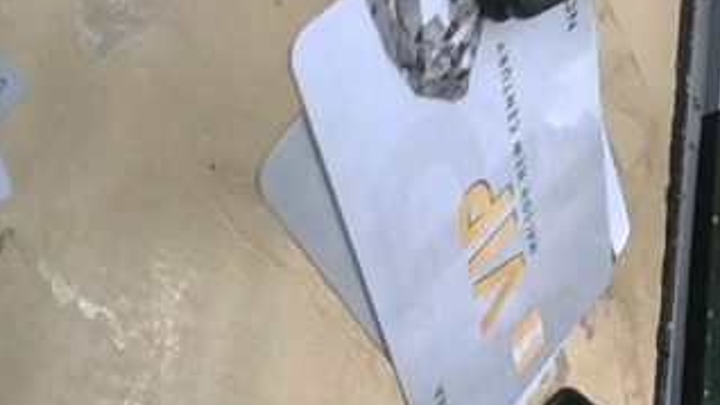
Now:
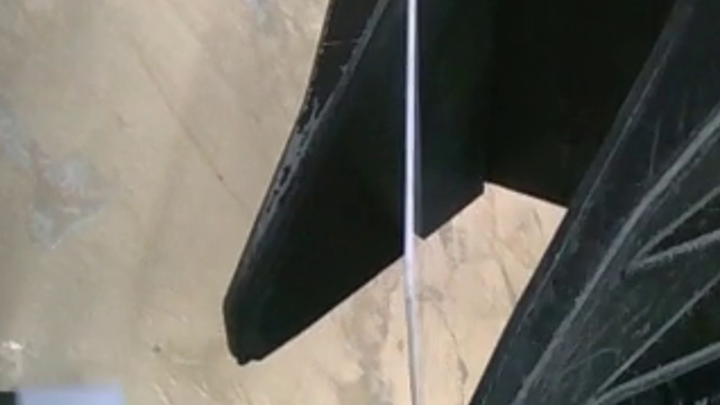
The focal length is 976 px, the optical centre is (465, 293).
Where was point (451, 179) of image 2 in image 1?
moved
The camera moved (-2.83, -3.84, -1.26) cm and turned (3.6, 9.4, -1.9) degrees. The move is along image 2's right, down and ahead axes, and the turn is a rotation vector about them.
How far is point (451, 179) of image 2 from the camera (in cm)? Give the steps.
Match in image 1: it moved, so can't triangulate
Estimated depth ~ 19.3 cm
